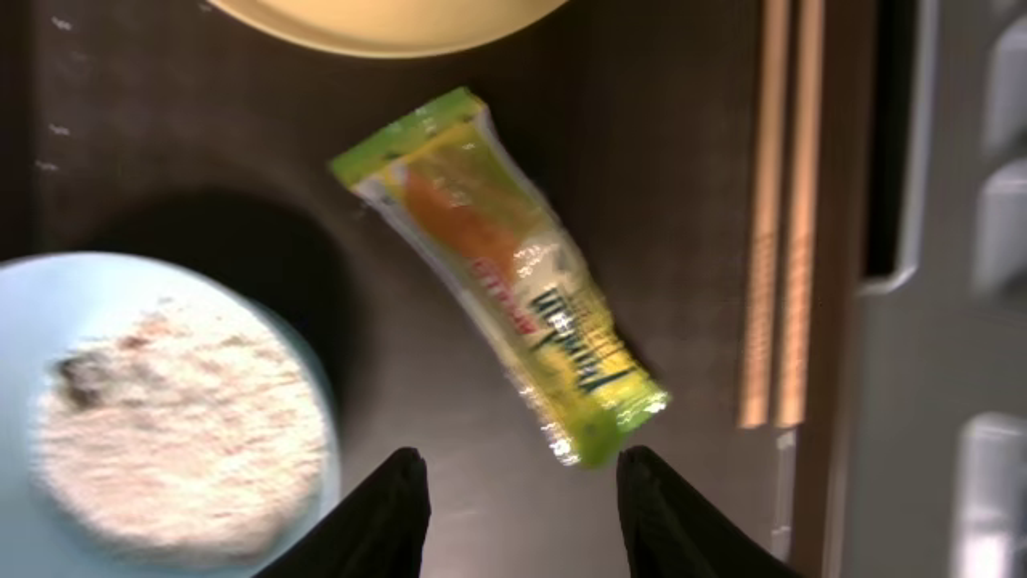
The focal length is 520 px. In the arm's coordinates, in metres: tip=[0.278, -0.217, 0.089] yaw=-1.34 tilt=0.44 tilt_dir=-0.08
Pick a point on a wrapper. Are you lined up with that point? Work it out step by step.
Wrapper: at (501, 273)
Spot straight below the gripper: (477, 372)
Gap right in the picture ≈ 0.007 m
Gap up in the picture ≈ 0.036 m
Picture right, in the arm's axes = (cos(yaw), sin(yaw)) = (cos(-1.34), sin(-1.34)) = (0.229, -0.973)
Picture up, in the arm's axes = (-sin(yaw), cos(yaw)) = (0.973, 0.229)
Move = gap right × picture right + gap up × picture up = 0.007 × (0.229, -0.973) + 0.036 × (0.973, 0.229) = (0.037, 0.001) m
Target = tip + move = (0.278, -0.217) + (0.037, 0.001) = (0.315, -0.216) m
Length of the move = √(0.037² + 0.001²) = 0.037 m
Lined up (within 0.02 m)? 0.037 ≥ 0.02, so no
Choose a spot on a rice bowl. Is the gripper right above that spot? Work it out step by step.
Rice bowl: at (48, 305)
Spot straight below the gripper: (477, 372)
Gap right in the picture ≈ -0.133 m
Gap up in the picture ≈ 0.025 m
Picture right, in the arm's axes = (cos(yaw), sin(yaw)) = (cos(-1.34), sin(-1.34)) = (0.229, -0.973)
Picture up, in the arm's axes = (-sin(yaw), cos(yaw)) = (0.973, 0.229)
Move = gap right × picture right + gap up × picture up = -0.133 × (0.229, -0.973) + 0.025 × (0.973, 0.229) = (-0.006, 0.135) m
Target = tip + move = (0.278, -0.217) + (-0.006, 0.135) = (0.272, -0.082) m
Length of the move = √((-0.006)² + 0.135²) = 0.135 m
Lined up (within 0.02 m)? 0.135 ≥ 0.02, so no
